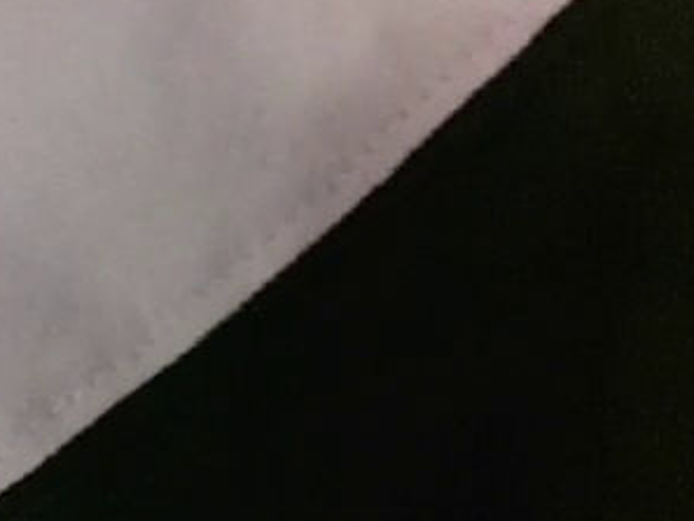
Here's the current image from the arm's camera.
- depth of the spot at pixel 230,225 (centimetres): 8.2
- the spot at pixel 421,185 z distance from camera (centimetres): 8.3
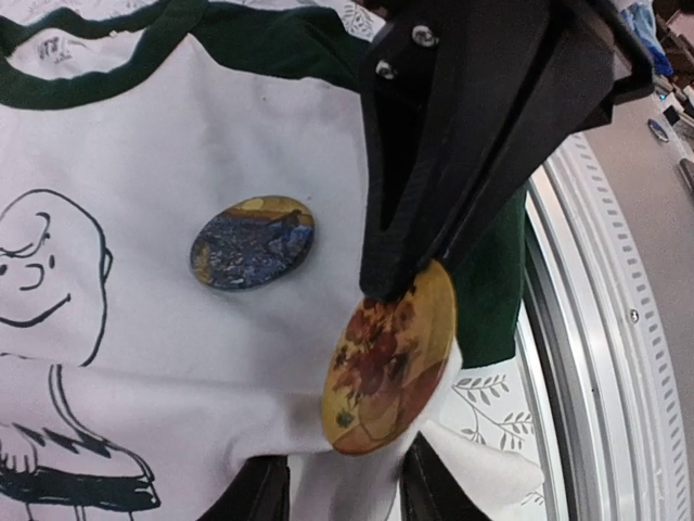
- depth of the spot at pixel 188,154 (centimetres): 16.2
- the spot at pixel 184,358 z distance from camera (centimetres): 12.4
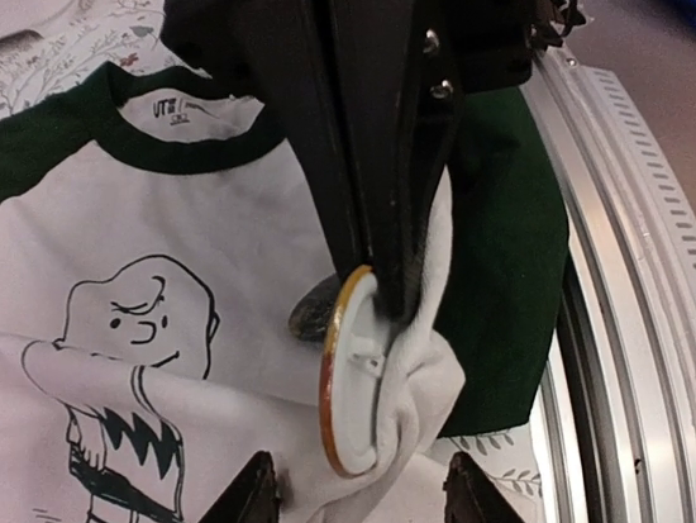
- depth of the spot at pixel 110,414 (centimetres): 16.2
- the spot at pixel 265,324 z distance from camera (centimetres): 19.4
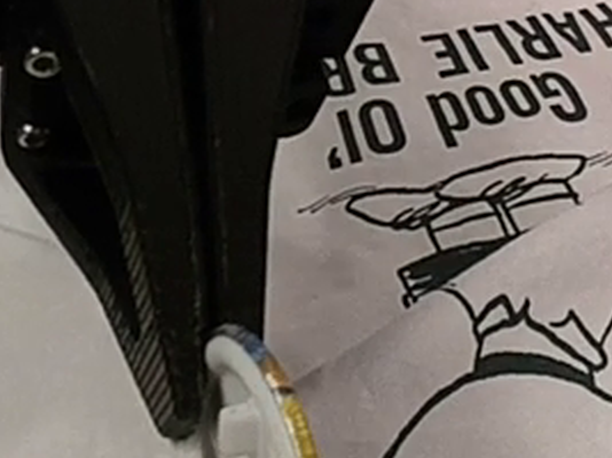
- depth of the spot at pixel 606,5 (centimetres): 31.6
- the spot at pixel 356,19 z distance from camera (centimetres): 16.1
